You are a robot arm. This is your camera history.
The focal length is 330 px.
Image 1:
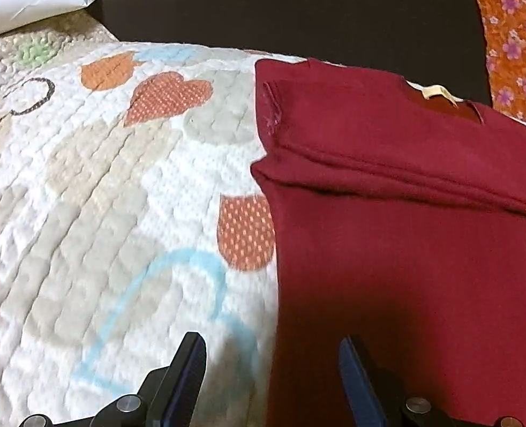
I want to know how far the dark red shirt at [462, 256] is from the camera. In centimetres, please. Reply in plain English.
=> Estimated at 18.1 cm.
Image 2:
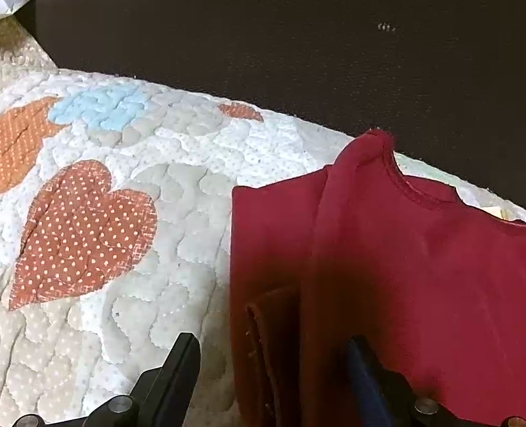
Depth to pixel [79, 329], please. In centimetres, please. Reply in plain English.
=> Pixel [79, 329] sits about 13.0 cm away.
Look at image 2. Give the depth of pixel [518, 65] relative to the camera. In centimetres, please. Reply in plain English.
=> Around 22.2 cm.
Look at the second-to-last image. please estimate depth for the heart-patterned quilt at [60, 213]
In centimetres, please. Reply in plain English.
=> It's about 20.1 cm away.
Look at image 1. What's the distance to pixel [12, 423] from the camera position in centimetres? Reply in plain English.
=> It's roughly 10.3 cm from the lens.
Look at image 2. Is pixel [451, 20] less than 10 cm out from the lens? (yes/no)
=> no
